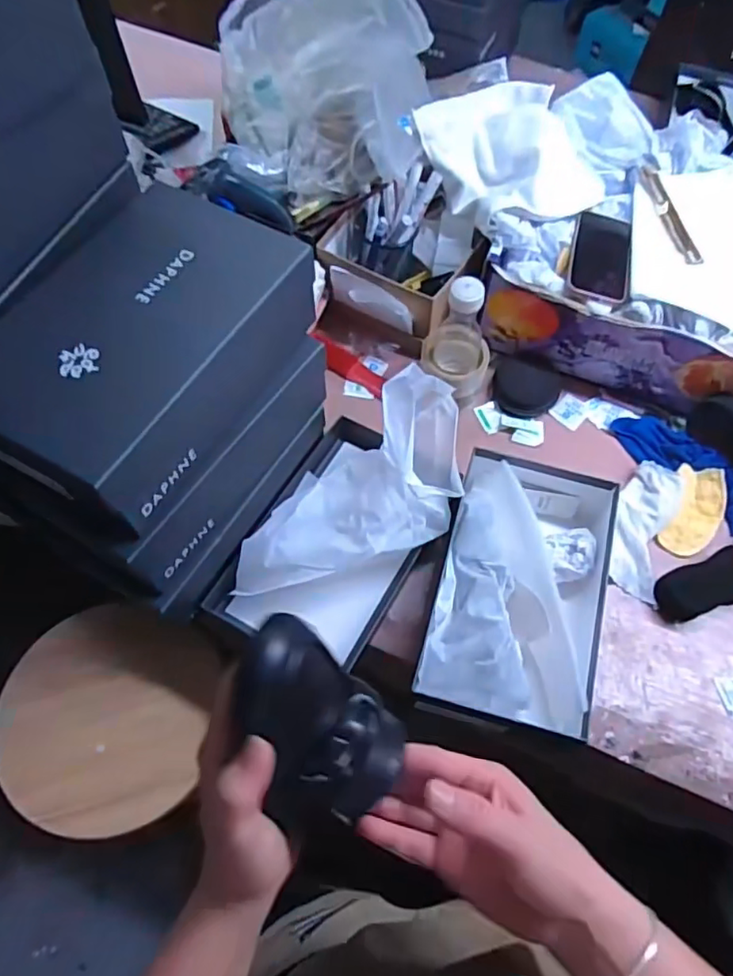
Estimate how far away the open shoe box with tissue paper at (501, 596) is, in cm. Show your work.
Endpoints: (558, 471), (496, 718)
True size ≈ 29.1 cm
Apparent size = √((558 - 496)² + (718 - 471)²) = 255 px
Focal length ≈ 590 px
Distance from the camera = focal length · true size / apparent size = 590 · 29.1 / 255 = 67.3 cm
